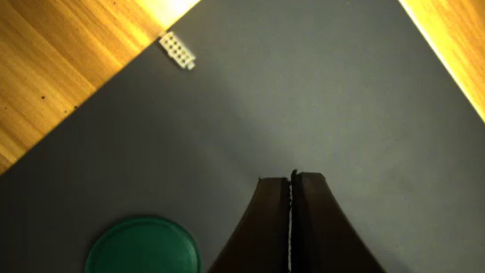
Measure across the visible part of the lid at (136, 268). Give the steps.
True span ≈ 7.7 cm
Edge pixels: (84, 268), (200, 268)
Apparent span = 200 - 84 = 116 px
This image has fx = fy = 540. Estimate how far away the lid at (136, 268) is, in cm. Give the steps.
Distance = focal length · true span / apparent span = 540 · 7.7 / 116 = 35.8 cm
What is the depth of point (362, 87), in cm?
39.5
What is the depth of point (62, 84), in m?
0.351
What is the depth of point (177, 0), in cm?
35.7
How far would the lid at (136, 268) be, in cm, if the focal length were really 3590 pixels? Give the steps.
Distance = focal length · true span / apparent span = 3590 · 7.7 / 116 = 238.3 cm
